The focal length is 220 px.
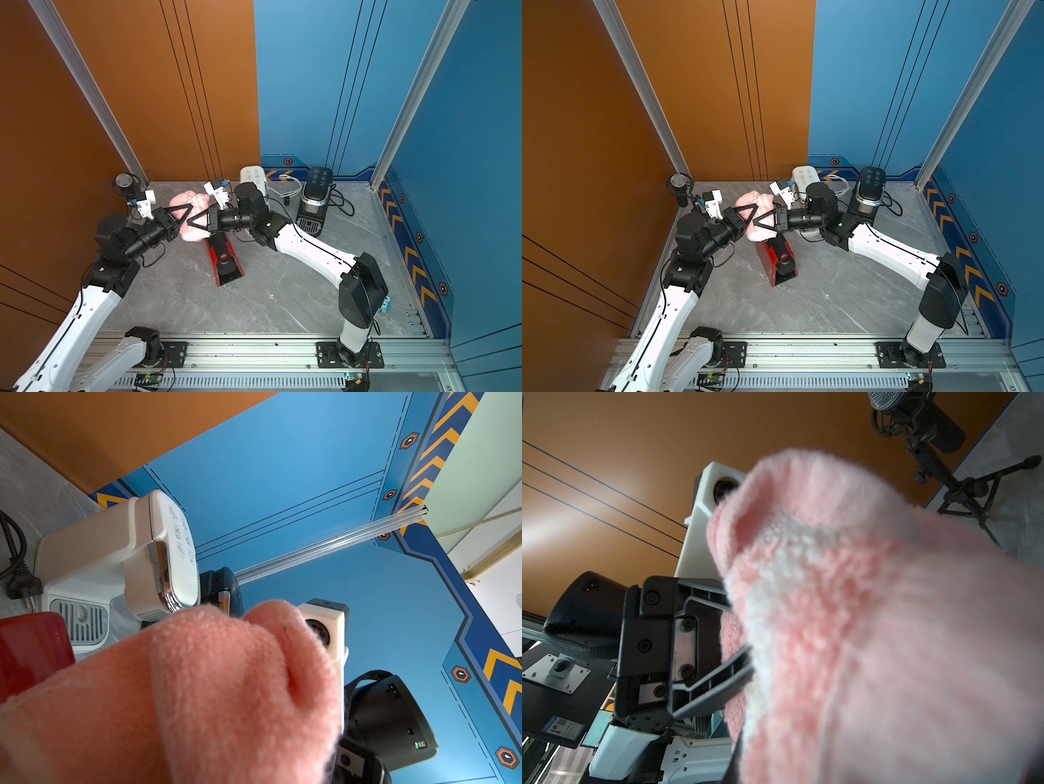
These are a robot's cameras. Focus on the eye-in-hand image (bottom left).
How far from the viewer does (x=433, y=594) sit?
0.82 meters

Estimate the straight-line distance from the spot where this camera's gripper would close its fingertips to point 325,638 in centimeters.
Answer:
7.9

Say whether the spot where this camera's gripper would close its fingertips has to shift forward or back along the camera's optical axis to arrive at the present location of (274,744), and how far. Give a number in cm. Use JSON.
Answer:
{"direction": "back", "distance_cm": 4.4}

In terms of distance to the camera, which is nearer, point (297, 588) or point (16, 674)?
point (16, 674)

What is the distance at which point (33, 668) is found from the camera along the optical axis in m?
0.15

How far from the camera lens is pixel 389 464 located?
2.198 ft

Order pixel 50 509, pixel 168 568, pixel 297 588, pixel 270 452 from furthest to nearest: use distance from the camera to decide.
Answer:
pixel 297 588 → pixel 270 452 → pixel 50 509 → pixel 168 568

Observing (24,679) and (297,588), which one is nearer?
(24,679)

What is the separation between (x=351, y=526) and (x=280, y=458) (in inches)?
18.07

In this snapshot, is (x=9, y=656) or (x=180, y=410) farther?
(x=180, y=410)

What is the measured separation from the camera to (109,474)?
1.548 feet

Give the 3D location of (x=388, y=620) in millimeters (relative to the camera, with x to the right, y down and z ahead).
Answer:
(457, 108, 830)

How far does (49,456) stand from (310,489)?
0.64 meters

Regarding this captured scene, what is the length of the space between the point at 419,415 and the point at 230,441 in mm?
472

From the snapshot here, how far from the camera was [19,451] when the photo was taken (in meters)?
0.35

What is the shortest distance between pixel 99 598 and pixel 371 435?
72.1 centimetres

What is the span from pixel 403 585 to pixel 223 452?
0.76 metres

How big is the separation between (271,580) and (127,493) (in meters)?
0.62

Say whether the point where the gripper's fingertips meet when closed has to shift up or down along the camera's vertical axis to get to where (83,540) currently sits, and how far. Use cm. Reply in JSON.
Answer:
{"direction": "up", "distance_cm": 12.0}

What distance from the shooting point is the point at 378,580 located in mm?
879

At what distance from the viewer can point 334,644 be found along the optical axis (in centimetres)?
15.3

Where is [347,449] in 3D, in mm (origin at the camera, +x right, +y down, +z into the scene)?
(226, -342, 589)

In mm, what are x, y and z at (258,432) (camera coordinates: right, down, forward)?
(-9, -328, 489)

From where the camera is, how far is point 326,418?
1.652 feet

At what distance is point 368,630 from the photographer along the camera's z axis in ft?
2.74

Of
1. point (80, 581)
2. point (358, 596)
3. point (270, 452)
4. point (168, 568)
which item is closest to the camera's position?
point (168, 568)

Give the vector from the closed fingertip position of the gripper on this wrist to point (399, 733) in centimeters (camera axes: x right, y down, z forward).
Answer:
(12.4, 6.7, 10.2)
